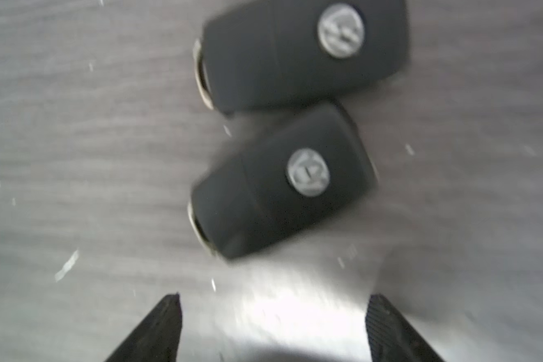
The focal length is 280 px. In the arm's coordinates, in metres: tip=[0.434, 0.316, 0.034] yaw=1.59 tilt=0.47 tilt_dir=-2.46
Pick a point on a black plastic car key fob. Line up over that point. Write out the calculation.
Black plastic car key fob: at (303, 171)
Spot straight below the gripper: (294, 284)
Offset right in the image ≈ 0.007 m
Offset up in the image ≈ 0.045 m
Image right, in the arm's axes = (cos(yaw), sin(yaw)) = (cos(1.59), sin(1.59)) = (-0.019, 1.000)
Image up, in the arm's axes = (-sin(yaw), cos(yaw)) = (-1.000, -0.019)
Move = offset right × image right + offset up × image up = 0.007 × (-0.019, 1.000) + 0.045 × (-1.000, -0.019) = (-0.045, 0.006) m
Goal = tip + move = (0.434, 0.316) + (-0.045, 0.006) = (0.389, 0.322) m
Distance to move = √((-0.045)² + 0.006²) = 0.045 m
Lined up before the move (within 0.02 m)? 0.045 ≥ 0.02, so no
